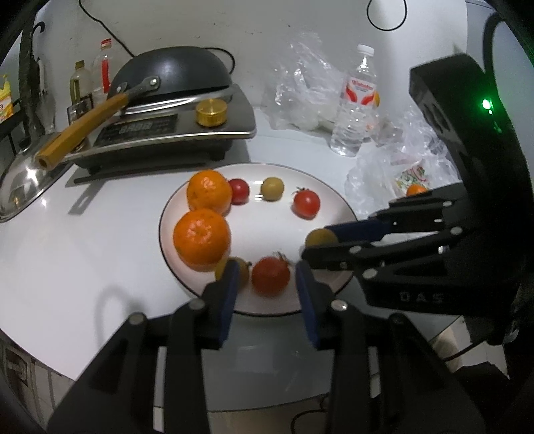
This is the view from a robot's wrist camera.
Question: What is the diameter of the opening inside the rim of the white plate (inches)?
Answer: 6.4

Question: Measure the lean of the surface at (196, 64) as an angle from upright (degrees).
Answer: 40

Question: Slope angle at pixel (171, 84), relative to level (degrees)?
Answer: 59

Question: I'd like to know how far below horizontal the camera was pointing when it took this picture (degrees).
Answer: 43

